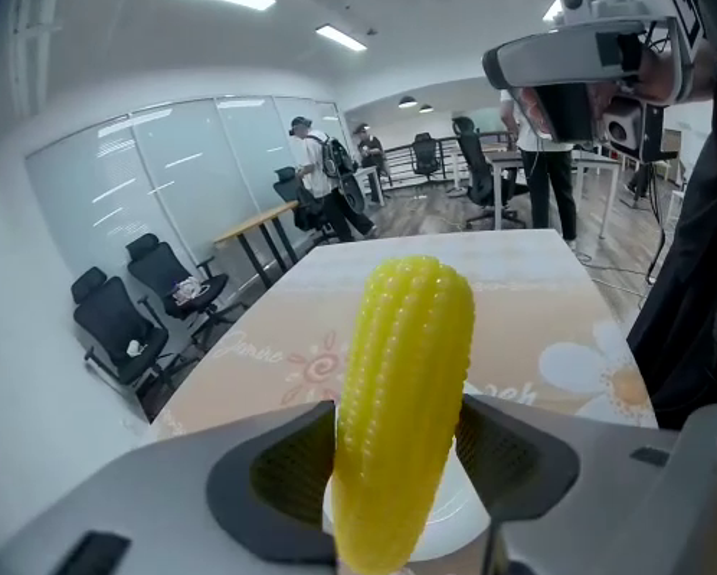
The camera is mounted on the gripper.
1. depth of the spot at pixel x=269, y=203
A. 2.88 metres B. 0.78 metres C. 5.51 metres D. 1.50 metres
A
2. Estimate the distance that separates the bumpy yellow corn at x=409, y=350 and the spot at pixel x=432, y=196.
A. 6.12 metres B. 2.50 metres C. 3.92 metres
C
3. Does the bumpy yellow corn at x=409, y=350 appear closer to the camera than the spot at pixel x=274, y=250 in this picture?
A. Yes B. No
A
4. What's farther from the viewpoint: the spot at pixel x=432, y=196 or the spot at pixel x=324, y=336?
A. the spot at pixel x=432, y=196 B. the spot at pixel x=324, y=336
A
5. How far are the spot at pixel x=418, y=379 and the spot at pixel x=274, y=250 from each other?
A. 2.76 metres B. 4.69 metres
A
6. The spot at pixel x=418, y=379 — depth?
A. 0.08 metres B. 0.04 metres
A
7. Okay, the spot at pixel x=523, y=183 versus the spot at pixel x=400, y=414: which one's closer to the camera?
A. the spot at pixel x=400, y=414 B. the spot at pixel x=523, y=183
A
